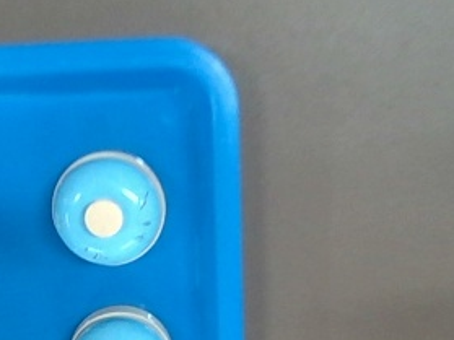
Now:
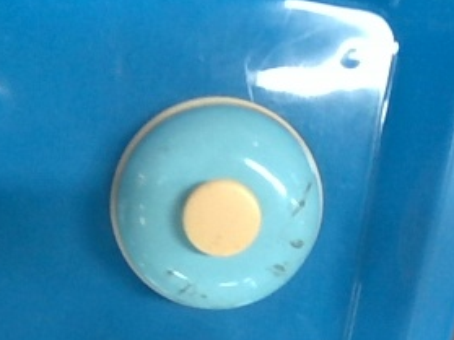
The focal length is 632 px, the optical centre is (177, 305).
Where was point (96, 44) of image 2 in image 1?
[30, 134]
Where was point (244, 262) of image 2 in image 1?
[121, 237]
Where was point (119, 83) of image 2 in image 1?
[46, 152]
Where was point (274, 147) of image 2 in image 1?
[125, 177]
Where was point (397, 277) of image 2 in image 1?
[209, 230]
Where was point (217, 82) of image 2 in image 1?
[98, 142]
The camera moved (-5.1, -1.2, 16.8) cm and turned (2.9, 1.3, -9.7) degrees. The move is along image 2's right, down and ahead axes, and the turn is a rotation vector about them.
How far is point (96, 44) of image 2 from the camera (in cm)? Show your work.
Same point in image 1: (30, 134)
Lens distortion: small
With the camera's turn undone = (30, 134) rotated by (-2.9, -1.3, 9.7) degrees = (45, 144)
Parallax in y = 144 − 44 = 100 px
Pixels from centre = 144 − 305 = -161 px
Depth = (focal length × move down − pixels from centre × move ahead) ÷ parallax = (632 × (-1.2) − (-161) × 16.8) ÷ 100 = (-758.4 − (-2704.8)) ÷ 100 = 1946.4 ÷ 100 = 19.5 cm
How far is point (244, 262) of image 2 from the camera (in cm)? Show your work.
Same point in image 1: (121, 237)
Lens distortion: small
With the camera's turn undone = (121, 237) rotated by (-2.9, -1.3, 9.7) degrees = (116, 259)
Parallax in x = 116 − 244 = -128 px
Pixels from centre = 116 − 177 = -61 px
Depth = (focal length × move right − pixels from centre × move ahead) ÷ parallax = (632 × (-5.1) − (-61) × 16.8) ÷ (-128) = (-3223.2 − (-1024.8)) ÷ (-128) = -2198.4 ÷ (-128) = 17.2 cm
